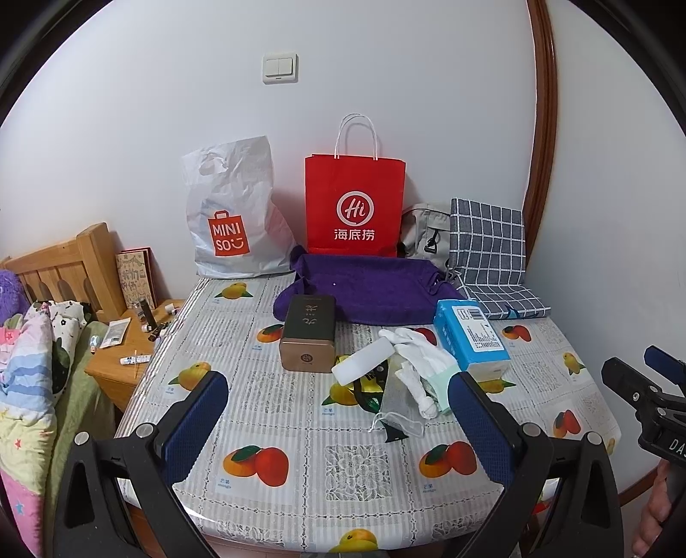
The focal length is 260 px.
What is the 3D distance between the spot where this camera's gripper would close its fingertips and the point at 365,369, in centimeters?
19.6

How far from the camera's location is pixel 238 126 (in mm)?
547

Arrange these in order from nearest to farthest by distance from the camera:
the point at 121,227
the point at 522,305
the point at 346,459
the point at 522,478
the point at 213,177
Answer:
the point at 522,478 < the point at 346,459 < the point at 213,177 < the point at 522,305 < the point at 121,227

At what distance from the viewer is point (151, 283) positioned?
0.742 m

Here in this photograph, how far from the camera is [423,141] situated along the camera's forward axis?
596mm

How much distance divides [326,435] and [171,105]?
2.849 feet

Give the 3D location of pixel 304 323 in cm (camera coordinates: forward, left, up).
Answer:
(39.7, 5.1, -3.9)

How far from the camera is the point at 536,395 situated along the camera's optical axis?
13.52 inches

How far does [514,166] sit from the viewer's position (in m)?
0.620

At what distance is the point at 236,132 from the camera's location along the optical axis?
55.6 cm

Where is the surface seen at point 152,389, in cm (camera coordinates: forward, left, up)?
(33.1, 30.2, -14.8)

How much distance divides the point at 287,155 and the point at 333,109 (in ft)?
0.565

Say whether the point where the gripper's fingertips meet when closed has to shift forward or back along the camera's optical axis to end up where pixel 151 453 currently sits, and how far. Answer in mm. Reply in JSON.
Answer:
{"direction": "back", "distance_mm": 78}

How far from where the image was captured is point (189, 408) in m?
0.076

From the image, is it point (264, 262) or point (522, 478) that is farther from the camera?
point (264, 262)

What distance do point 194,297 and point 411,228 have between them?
563 millimetres

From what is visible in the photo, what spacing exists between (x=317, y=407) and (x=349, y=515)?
0.158 metres

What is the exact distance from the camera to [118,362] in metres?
0.543

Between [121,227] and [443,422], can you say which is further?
[121,227]

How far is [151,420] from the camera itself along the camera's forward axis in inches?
11.26

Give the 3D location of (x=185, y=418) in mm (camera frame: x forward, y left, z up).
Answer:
(71, 51, -40)

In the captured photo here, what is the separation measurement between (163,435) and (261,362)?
360 mm

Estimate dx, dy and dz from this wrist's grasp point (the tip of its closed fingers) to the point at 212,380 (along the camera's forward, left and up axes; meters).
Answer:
(-0.037, 0.050, 0.002)

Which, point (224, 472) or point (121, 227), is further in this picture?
point (121, 227)

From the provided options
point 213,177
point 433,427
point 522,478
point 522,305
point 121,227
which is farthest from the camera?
point 121,227

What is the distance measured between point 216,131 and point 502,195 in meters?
0.869

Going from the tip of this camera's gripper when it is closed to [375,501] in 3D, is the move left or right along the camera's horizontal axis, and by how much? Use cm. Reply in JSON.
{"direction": "right", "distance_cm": 4.3}
